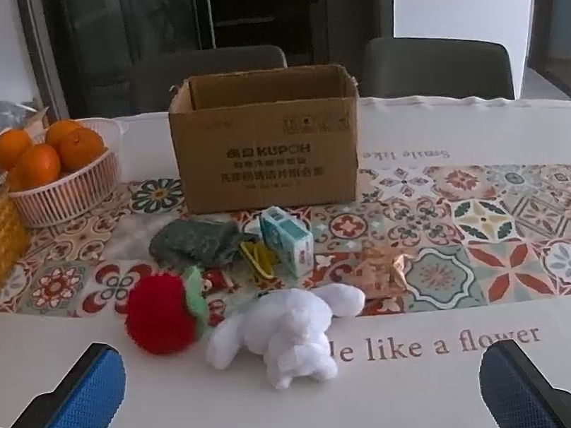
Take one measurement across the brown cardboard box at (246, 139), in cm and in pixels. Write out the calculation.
True size ≈ 22.7 cm
Edges: (173, 146), (355, 131)
Apparent size = sqrt((355 - 173)^2 + (146 - 131)^2) = 183 px
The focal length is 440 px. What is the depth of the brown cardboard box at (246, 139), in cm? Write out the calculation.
Depth = focal length * true size / apparent size = 440 * 22.7 / 183 = 54.6 cm
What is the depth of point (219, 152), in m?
0.532
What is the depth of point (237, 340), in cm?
38.2
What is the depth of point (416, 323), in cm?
41.9
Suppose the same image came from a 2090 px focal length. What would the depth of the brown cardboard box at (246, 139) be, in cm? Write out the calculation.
Depth = focal length * true size / apparent size = 2090 * 22.7 / 183 = 259.3 cm
